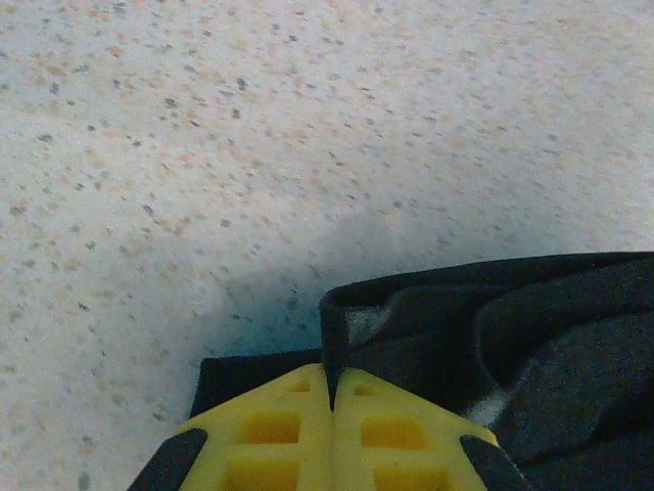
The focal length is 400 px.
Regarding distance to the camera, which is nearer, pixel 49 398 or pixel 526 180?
pixel 49 398

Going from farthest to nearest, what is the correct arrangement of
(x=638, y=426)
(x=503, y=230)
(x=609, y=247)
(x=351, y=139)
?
(x=609, y=247)
(x=503, y=230)
(x=351, y=139)
(x=638, y=426)

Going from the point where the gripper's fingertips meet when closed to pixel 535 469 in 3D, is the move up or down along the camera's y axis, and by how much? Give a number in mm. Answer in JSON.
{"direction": "down", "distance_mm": 23}

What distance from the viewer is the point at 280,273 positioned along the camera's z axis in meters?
0.15

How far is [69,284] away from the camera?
12.2cm

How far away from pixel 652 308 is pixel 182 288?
147 mm

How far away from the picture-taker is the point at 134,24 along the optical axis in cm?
13.2

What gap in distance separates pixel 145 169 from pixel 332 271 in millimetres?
77

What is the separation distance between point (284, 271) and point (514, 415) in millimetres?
88

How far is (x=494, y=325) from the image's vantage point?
0.10 m

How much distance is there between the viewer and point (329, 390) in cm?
7.7

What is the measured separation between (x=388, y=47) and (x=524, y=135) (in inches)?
3.47

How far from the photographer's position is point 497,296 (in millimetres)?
105

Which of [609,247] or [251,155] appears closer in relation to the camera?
[251,155]

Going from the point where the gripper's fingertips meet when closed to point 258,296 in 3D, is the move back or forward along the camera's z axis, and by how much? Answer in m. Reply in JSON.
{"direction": "forward", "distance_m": 0.053}

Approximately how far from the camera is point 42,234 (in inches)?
4.70

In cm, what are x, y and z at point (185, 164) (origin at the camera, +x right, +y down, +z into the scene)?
(-4.9, -2.8, 13.7)

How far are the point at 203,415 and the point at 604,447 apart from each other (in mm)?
108

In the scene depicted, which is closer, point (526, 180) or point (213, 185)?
point (213, 185)

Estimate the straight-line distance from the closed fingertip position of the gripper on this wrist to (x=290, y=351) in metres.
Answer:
0.05

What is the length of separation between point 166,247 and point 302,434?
0.09 meters

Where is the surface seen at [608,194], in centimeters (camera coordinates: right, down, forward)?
(16.8, -3.0, 23.4)

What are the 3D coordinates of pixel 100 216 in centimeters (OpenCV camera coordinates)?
(-7.2, -0.9, 12.6)

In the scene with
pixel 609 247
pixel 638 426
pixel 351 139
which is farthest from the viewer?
pixel 609 247

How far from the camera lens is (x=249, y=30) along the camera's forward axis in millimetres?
149

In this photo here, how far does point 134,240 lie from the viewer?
0.13 meters

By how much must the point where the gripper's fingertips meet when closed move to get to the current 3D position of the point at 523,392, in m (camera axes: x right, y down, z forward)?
(0.046, 0.001, 0.001)
